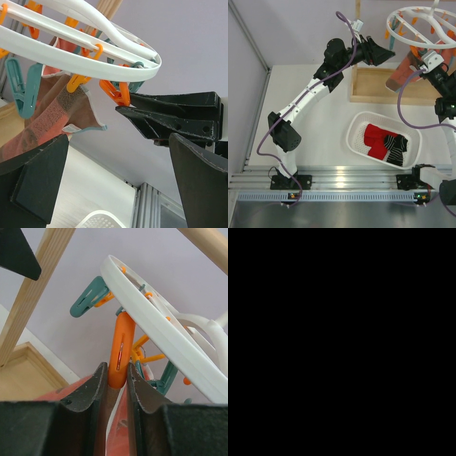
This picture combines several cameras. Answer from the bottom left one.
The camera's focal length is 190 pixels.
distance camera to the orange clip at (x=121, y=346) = 141 millimeters
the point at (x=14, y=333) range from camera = 446 millimeters
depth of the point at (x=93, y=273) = 546 millimeters
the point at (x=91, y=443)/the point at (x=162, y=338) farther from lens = the point at (x=162, y=338)
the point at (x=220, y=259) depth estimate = 223 millimeters
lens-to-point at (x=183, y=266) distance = 461 millimeters
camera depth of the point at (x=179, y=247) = 449 millimeters
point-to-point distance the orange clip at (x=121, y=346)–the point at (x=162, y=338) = 31 millimeters
